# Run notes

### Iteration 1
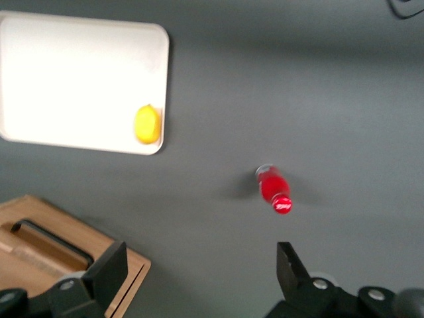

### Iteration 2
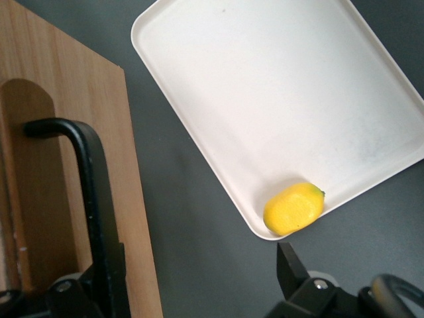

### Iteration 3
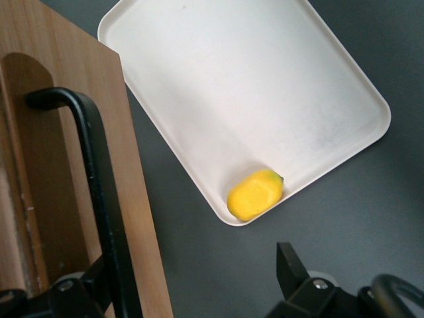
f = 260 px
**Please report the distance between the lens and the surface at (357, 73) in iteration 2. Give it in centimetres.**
About 33.1 centimeters.

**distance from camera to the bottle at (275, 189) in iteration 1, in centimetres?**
About 42.8 centimeters.

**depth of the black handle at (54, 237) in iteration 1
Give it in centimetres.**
About 48.7 centimeters.

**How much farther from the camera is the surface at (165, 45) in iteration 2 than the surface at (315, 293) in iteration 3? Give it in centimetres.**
29.2 centimeters.

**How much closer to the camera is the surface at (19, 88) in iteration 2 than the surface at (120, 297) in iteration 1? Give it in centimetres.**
35.7 centimeters.

